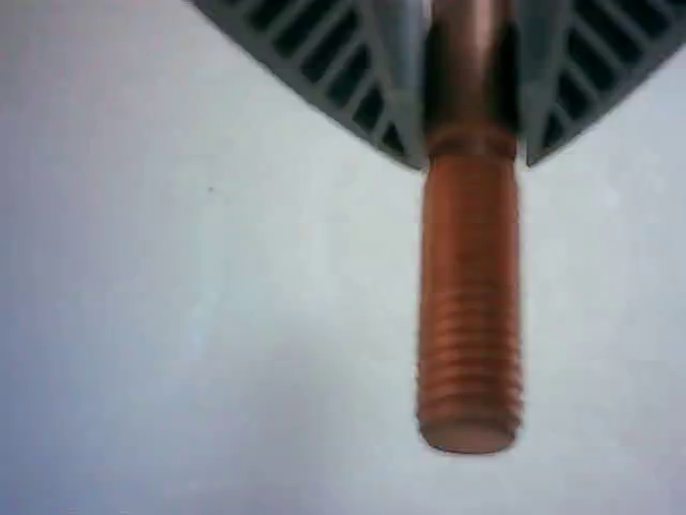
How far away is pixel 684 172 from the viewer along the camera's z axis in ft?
0.542

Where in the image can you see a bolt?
(468, 322)
